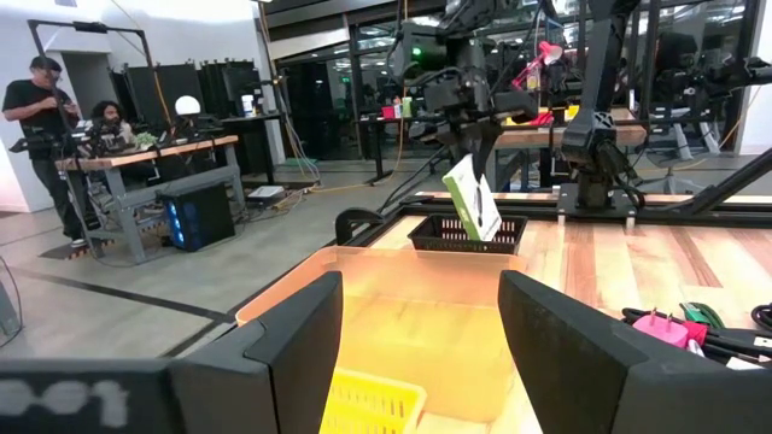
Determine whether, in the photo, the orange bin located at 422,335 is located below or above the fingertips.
below

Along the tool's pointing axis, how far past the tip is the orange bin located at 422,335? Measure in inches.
10.1 in

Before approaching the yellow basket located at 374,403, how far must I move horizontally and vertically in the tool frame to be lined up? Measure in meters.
left: 0.021 m, down: 0.165 m

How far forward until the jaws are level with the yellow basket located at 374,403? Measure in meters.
0.124 m

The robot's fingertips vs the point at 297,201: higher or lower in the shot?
lower

